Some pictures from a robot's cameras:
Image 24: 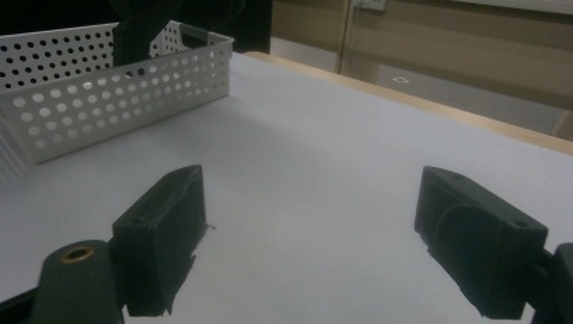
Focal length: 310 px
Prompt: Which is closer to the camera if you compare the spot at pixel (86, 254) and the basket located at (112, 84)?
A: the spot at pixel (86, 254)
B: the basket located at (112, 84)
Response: A

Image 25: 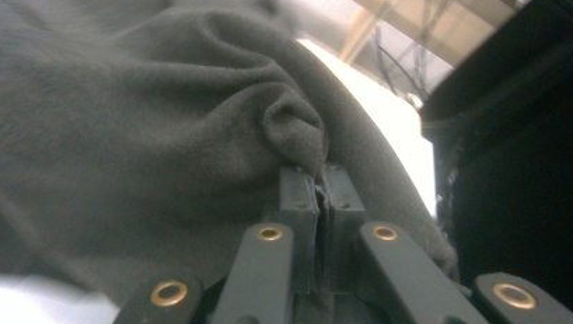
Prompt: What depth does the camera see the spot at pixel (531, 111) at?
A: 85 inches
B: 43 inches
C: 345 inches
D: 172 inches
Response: B

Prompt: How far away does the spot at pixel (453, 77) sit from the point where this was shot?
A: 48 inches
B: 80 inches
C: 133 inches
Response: A

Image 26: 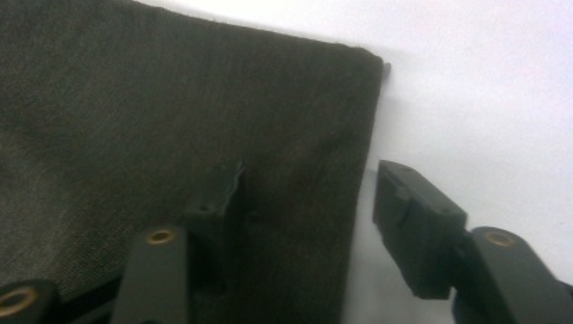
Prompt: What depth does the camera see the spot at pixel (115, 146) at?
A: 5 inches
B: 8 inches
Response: A

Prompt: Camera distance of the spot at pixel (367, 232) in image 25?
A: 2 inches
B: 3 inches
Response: B

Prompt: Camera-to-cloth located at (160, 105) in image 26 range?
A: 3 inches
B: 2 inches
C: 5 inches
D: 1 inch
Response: C

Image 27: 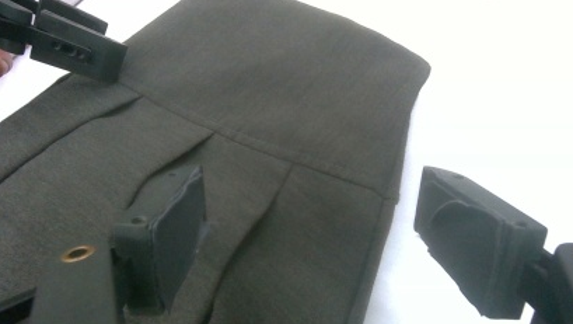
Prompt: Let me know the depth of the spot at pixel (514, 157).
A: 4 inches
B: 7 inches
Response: B

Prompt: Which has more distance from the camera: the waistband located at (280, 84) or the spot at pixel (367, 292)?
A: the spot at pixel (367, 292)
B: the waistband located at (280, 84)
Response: B

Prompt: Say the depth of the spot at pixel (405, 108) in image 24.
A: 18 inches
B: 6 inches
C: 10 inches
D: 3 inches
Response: A

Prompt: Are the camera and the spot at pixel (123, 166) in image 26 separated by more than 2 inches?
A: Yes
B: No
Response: A

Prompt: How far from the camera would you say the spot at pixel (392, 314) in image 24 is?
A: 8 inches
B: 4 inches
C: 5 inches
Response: A

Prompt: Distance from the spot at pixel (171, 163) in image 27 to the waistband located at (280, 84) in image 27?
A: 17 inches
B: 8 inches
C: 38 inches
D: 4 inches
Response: D

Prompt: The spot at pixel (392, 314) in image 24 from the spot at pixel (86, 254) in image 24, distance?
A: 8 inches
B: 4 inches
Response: A

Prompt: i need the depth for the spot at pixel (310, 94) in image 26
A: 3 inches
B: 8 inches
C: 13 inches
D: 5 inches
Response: D

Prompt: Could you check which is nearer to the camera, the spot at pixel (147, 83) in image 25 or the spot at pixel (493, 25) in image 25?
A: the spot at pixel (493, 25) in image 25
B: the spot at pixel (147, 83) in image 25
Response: B

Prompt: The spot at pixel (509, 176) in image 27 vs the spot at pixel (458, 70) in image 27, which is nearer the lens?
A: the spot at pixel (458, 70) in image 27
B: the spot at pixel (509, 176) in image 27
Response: B

